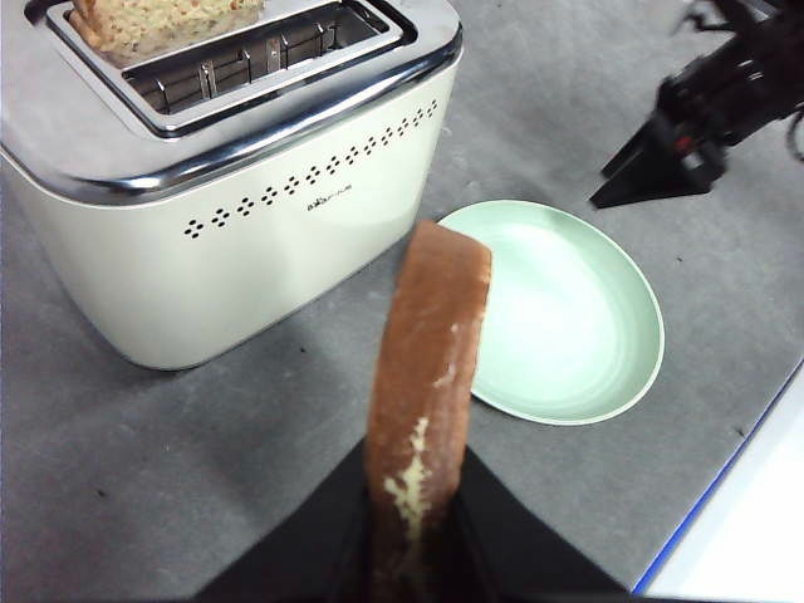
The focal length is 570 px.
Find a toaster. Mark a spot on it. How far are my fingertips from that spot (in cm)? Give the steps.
Where the fingertips would meet: pixel (416, 439), depth ≈ 12.3 cm
Toaster: pixel (205, 185), depth ≈ 24.9 cm
Ahead = object depth − fingertip depth = 24.9 − 12.3 = 12.6 cm
Right of the fingertips ≈ -9.1 cm
Down from the fingertips ≈ -8.1 cm
Distance = √(ahead² + right² + down²) = √(12.6² + (-9.1)² + (-8.1)²) = 17.5 cm
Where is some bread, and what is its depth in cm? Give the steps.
Location: (429, 352)
Edges: (371, 406), (468, 420)
Apparent size = √((468 − 371)² + (420 − 406)²) = 98 px
True size ≈ 1.4 cm
Depth = focal length × true size / apparent size = 570 × 1.4 / 98 = 8.1 cm
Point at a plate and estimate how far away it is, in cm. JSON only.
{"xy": [570, 352], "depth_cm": 44.5}
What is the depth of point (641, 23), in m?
0.753
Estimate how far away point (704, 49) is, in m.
0.748
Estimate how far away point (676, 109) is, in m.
0.413
